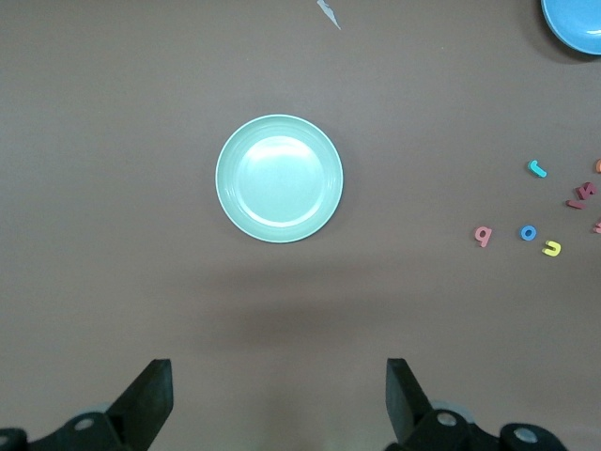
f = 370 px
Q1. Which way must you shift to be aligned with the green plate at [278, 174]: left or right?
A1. left

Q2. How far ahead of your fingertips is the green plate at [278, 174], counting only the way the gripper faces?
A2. 0.432m

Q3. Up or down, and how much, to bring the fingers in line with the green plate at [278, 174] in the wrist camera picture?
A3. up by 0.113m

